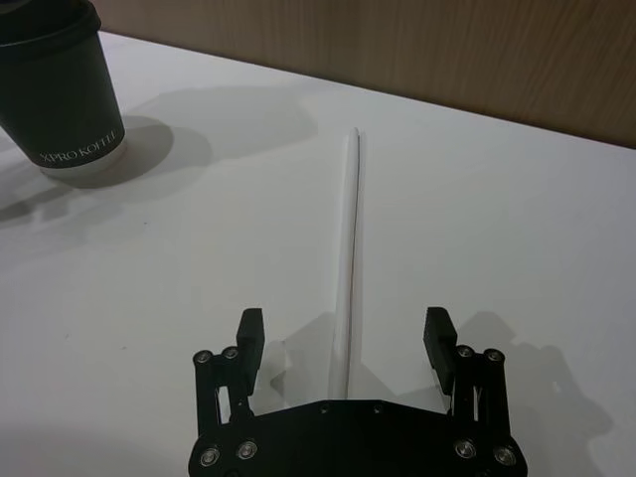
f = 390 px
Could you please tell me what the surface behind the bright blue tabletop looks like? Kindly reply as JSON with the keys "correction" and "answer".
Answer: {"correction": "The tabletop is white, not bright blue.", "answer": "The surface behind it is brown with a wood-grain look."}
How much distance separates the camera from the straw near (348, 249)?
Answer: ~23.5 cm
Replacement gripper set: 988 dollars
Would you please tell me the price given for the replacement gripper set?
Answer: 988 dollars
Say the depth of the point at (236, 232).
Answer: ~24.3 cm
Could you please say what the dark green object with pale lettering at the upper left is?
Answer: It is a takeaway coffee cup with a dark lid.
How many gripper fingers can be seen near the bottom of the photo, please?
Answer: Two gripper fingers
